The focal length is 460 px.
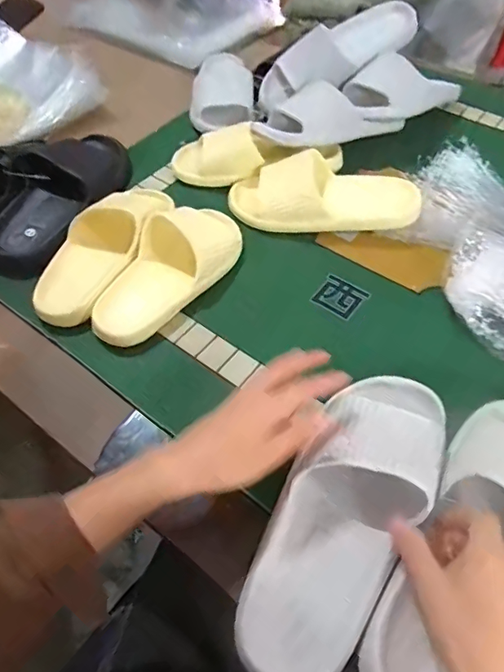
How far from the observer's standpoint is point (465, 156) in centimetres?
75.0

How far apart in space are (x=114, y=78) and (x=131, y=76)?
4.4 centimetres

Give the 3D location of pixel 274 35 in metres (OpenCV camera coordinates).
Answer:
(0.051, -0.713, 1.111)

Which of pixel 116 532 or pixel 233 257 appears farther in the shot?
pixel 233 257

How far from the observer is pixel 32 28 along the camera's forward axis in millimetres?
1179

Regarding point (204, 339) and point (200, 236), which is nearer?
point (204, 339)

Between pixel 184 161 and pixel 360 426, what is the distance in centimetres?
49.1

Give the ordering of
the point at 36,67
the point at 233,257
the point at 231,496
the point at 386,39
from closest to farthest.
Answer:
1. the point at 231,496
2. the point at 233,257
3. the point at 386,39
4. the point at 36,67

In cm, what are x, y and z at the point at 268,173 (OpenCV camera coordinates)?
(2.2, -22.6, 64.5)

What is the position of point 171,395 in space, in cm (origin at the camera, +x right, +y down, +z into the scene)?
(-8.9, 6.6, 50.0)

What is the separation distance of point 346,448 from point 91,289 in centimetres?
34.0

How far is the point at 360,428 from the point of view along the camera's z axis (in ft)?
1.305

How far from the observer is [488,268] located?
539mm

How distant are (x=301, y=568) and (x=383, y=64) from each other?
75.4cm

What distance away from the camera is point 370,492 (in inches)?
16.02

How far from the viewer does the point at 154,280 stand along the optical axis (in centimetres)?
53.2

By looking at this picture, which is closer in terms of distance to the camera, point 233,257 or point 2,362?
point 2,362

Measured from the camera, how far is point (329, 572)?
35.9 centimetres

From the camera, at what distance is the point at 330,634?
33.6cm

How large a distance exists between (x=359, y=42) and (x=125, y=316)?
1.989ft

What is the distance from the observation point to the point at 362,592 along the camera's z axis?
35.0cm

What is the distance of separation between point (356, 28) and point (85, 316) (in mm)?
640

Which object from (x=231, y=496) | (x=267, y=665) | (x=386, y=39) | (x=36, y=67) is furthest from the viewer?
(x=36, y=67)
